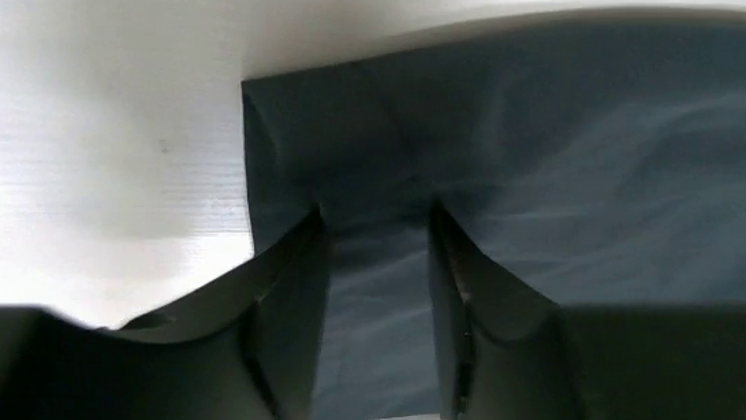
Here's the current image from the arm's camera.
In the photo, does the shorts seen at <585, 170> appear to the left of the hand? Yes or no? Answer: No
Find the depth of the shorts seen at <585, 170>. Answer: 13.7 cm
